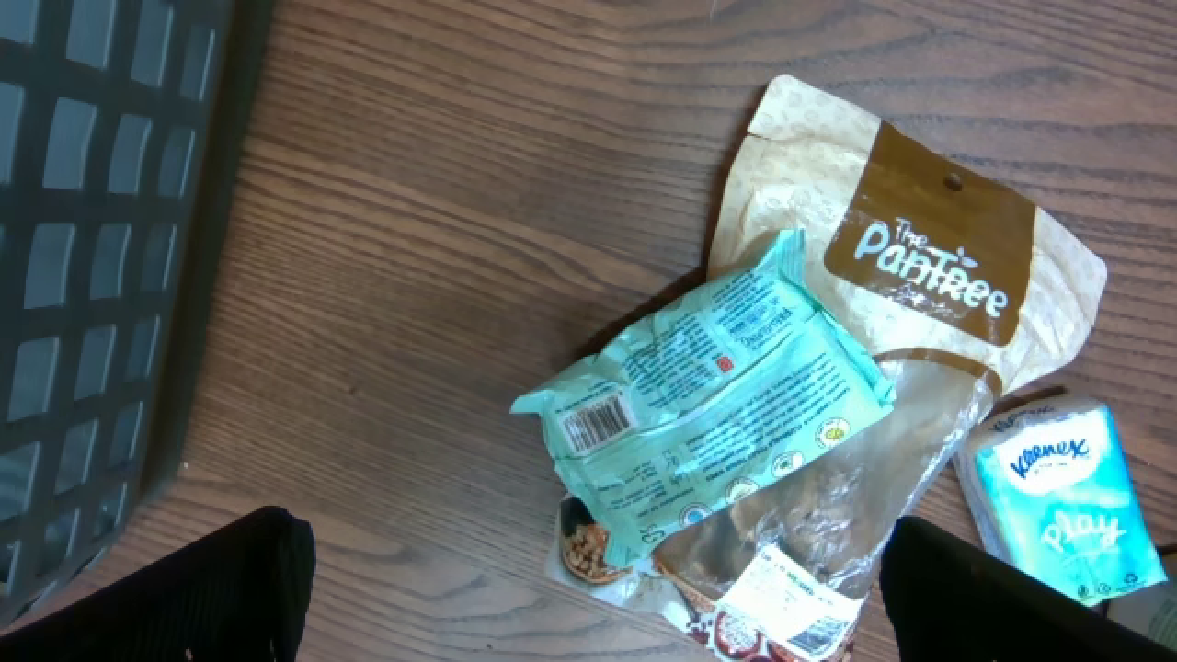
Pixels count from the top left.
For the teal packet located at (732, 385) versus the brown PanTree pouch in the camera frame, the vertical direction is down.
The side of the image the brown PanTree pouch must move toward to reach the teal packet is the left.
